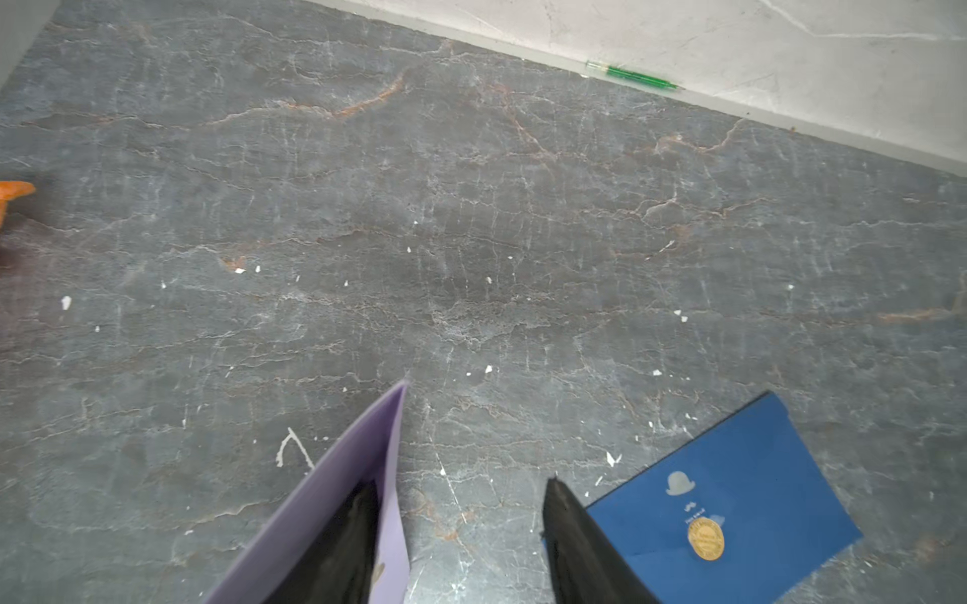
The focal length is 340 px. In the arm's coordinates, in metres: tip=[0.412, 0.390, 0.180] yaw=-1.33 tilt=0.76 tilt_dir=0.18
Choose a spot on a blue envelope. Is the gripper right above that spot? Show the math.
Blue envelope: pixel (743, 476)
Where the gripper would land: (453, 443)
Error right in the image ≈ 0.223 m
Error up in the image ≈ -0.021 m
Image right, in the arm's axes = (cos(yaw), sin(yaw)) = (cos(-1.33), sin(-1.33)) = (0.238, -0.971)
Image up, in the arm's axes = (-sin(yaw), cos(yaw)) = (0.971, 0.238)
Move = error right * image right + error up * image up = 0.223 * (0.238, -0.971) + (-0.021) * (0.971, 0.238) = (0.033, -0.222) m
New position = tip + move = (0.412, 0.390) + (0.033, -0.222) = (0.445, 0.168) m
Length of the move = sqrt(0.033^2 + (-0.222)^2) = 0.224 m
Lined up (within 0.02 m)? 0.224 >= 0.02, so no
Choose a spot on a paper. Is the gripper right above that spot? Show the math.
Paper: pixel (360, 458)
Where the gripper would land: (453, 443)
Error right in the image ≈ -0.030 m
Error up in the image ≈ 0.009 m (measured in the arm's xy plane; from this camera angle, the point appears below the landing spot)
Image right, in the arm's axes = (cos(yaw), sin(yaw)) = (cos(-1.33), sin(-1.33)) = (0.238, -0.971)
Image up, in the arm's axes = (-sin(yaw), cos(yaw)) = (0.971, 0.238)
Move = error right * image right + error up * image up = -0.030 * (0.238, -0.971) + 0.009 * (0.971, 0.238) = (0.002, 0.031) m
New position = tip + move = (0.412, 0.390) + (0.002, 0.031) = (0.414, 0.421) m
Length of the move = sqrt(0.002^2 + 0.031^2) = 0.031 m
Lined up (within 0.02 m)? 0.031 >= 0.02, so no
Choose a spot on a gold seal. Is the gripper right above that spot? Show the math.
Gold seal: pixel (706, 537)
Where the gripper would land: (453, 443)
Error right in the image ≈ 0.187 m
Error up in the image ≈ -0.059 m
Image right, in the arm's axes = (cos(yaw), sin(yaw)) = (cos(-1.33), sin(-1.33)) = (0.238, -0.971)
Image up, in the arm's axes = (-sin(yaw), cos(yaw)) = (0.971, 0.238)
Move = error right * image right + error up * image up = 0.187 * (0.238, -0.971) + (-0.059) * (0.971, 0.238) = (-0.013, -0.196) m
New position = tip + move = (0.412, 0.390) + (-0.013, -0.196) = (0.399, 0.194) m
Length of the move = sqrt((-0.013)^2 + (-0.196)^2) = 0.196 m
Lined up (within 0.02 m)? 0.196 >= 0.02, so no
